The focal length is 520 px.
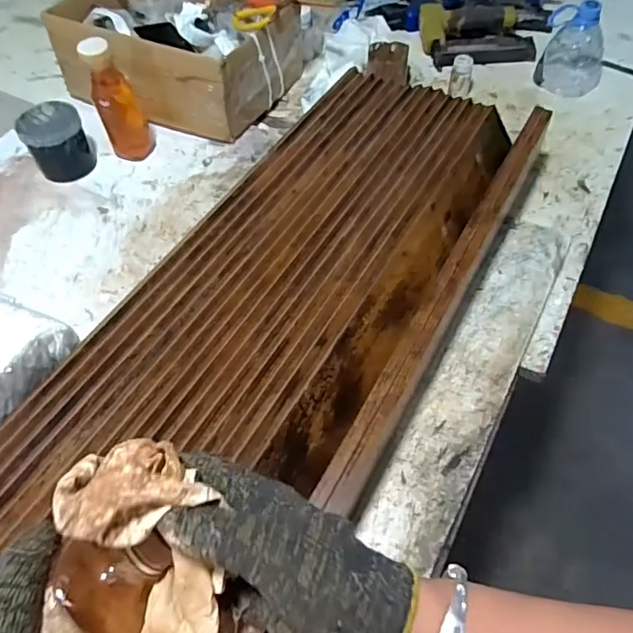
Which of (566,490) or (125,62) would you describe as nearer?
(125,62)

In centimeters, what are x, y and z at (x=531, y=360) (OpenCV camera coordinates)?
(24.2, 4.9, 57.4)

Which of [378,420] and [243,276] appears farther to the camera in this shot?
[243,276]

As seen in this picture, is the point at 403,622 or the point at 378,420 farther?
the point at 378,420

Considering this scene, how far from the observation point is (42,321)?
0.501 m

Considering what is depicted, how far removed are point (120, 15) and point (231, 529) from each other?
0.820m

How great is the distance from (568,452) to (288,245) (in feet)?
3.524

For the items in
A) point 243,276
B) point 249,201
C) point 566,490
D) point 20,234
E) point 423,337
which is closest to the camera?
point 423,337

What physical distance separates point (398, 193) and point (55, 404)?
1.389ft

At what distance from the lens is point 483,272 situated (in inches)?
25.05

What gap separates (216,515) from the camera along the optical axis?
25.3 centimetres

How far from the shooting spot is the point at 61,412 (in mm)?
474

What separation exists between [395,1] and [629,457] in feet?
3.906

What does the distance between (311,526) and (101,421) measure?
28.6 centimetres

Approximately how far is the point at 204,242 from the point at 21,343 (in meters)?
0.206

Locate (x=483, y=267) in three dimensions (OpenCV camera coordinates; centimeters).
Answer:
(20.8, -6.0, 63.9)

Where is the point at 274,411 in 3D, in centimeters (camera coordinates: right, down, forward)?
(-3.7, 8.4, 46.1)

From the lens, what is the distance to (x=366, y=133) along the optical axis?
680 millimetres

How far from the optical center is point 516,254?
648mm

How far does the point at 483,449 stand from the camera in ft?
1.668

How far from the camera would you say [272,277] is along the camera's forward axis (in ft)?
1.801

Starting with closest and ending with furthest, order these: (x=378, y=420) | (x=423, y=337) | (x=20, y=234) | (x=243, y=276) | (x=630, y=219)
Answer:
(x=378, y=420)
(x=423, y=337)
(x=243, y=276)
(x=20, y=234)
(x=630, y=219)

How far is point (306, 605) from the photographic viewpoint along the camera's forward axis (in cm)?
23.2
